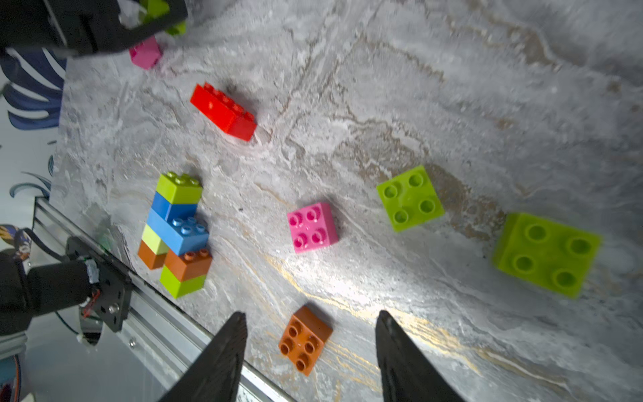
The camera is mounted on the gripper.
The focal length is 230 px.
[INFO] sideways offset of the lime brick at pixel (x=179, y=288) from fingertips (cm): 13.3 left
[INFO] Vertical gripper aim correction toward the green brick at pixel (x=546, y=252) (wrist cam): up
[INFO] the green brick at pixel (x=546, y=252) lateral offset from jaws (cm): 11.9 right
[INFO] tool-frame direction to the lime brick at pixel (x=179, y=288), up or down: down
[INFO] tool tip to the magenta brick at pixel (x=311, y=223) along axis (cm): 8.4
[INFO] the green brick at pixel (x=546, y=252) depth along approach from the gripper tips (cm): 3.0
